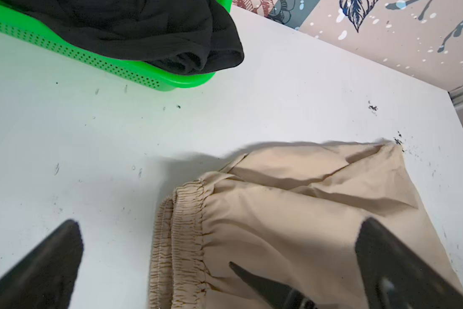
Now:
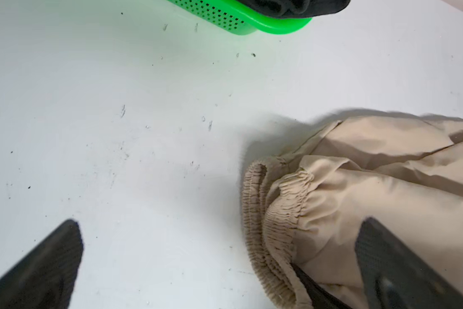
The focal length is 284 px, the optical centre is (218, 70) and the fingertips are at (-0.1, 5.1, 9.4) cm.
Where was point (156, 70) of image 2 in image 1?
[88, 129]
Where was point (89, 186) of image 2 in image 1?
[22, 242]
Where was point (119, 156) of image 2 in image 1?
[52, 211]
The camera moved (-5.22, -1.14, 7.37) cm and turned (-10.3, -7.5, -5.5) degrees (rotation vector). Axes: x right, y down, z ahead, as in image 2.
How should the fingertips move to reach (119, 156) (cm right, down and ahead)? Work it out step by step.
Same point in image 1: (52, 211)
Lens distortion: small, but non-square pixels can throw off triangulation
Estimated depth ~ 29.1 cm
Right of the camera ~ -10.2 cm
Down from the camera ~ 8.3 cm
Offset = (right, down, depth) - fingertips = (-10.2, 8.3, 29.1) - (-0.1, 5.1, 9.4) = (-10.1, 3.2, 19.7) cm
Between the fingers? no
